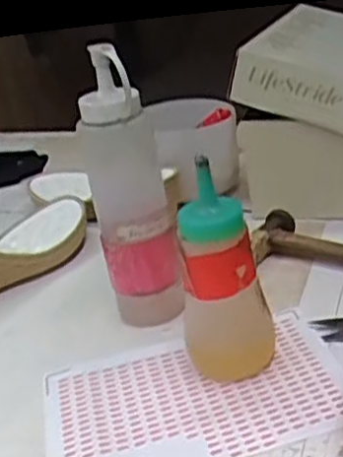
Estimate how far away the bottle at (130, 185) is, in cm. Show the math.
Edges: (96, 42), (160, 324)
True size ≈ 22.5 cm
Size in the image = √((160 − 96)² + (324 − 42)²) = 289 px
Focal length ≈ 700 px
Depth = focal length × true size ÷ size in the image = 700 × 22.5 ÷ 289 = 54.5 cm
